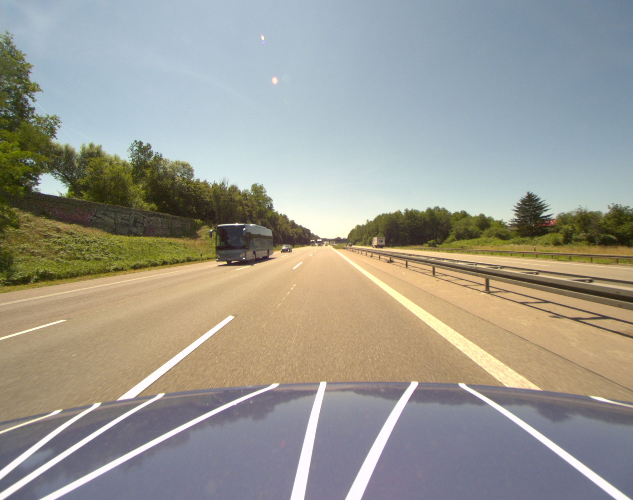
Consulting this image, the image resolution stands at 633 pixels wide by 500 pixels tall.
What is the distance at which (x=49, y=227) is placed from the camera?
19.9 meters

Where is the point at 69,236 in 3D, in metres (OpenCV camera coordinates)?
(-18.68, -1.06, 20.94)

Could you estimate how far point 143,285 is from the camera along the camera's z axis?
1249 cm

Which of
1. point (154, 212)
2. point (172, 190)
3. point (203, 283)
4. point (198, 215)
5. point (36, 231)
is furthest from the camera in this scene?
point (198, 215)

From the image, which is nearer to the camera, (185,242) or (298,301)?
(298,301)

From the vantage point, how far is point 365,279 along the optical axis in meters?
11.9

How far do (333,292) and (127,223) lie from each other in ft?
98.5

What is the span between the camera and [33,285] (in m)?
13.6

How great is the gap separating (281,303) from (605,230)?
8560cm

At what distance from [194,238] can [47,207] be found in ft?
64.9

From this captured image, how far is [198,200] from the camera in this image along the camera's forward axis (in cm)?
5372

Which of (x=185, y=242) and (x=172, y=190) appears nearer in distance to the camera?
(x=185, y=242)

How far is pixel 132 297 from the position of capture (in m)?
9.37

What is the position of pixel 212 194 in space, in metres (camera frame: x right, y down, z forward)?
(-21.53, -11.51, 56.51)

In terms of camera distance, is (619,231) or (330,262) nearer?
(330,262)

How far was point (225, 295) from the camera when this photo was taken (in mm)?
9306

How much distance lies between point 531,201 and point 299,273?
86869 mm

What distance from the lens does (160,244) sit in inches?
1159

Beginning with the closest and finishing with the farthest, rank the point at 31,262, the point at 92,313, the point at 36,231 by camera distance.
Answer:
1. the point at 92,313
2. the point at 31,262
3. the point at 36,231

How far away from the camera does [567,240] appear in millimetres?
62171

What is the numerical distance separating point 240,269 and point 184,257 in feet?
42.5

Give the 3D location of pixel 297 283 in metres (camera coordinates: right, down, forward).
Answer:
(-0.79, 1.41, 11.44)

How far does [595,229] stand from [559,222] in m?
16.0
